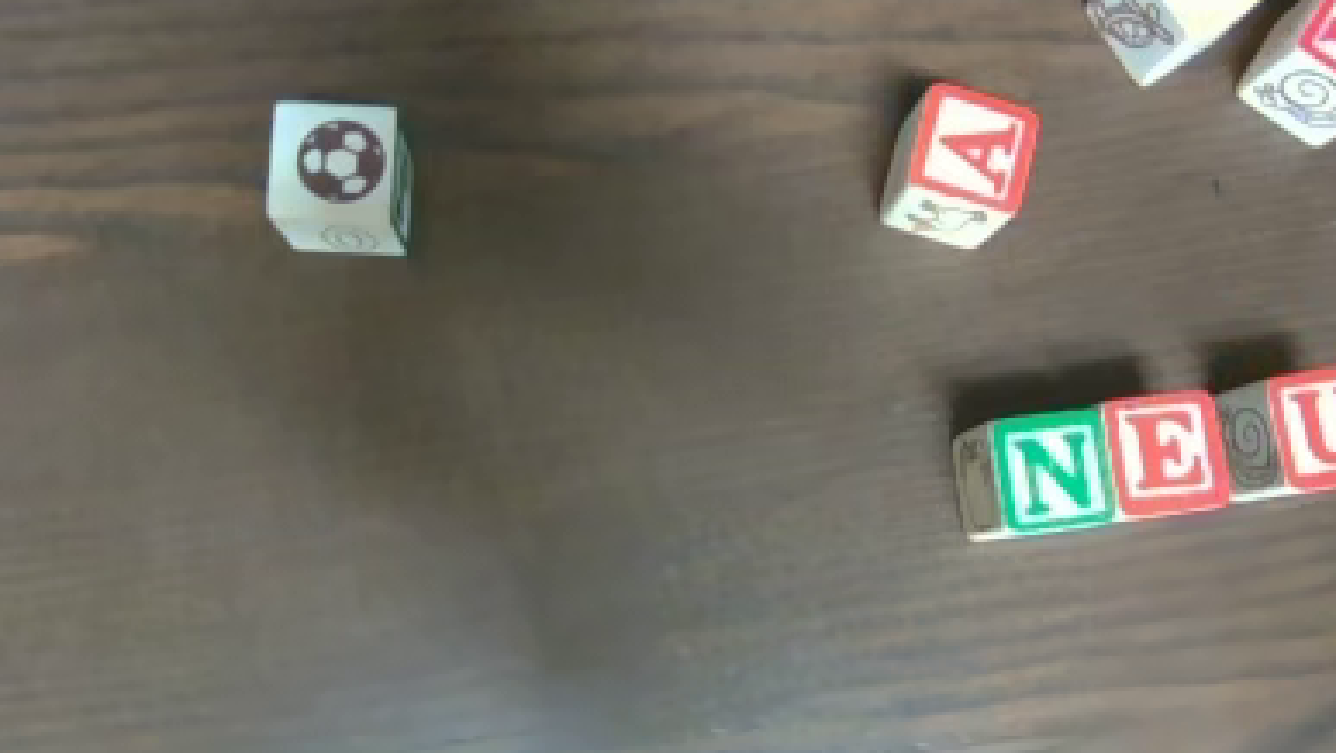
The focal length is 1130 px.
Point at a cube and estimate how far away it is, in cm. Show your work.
Pixel: (336, 191)
Edges: (336, 248), (345, 104)
Span in the image = √((345 − 336)² + (248 − 104)²) = 144 px
Physical span ≈ 3.6 cm
Depth = focal length × physical span ÷ span in the image = 1130 × 3.6 ÷ 144 = 28.2 cm
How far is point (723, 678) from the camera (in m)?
0.297
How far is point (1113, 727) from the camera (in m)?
0.303
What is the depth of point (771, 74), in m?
0.318
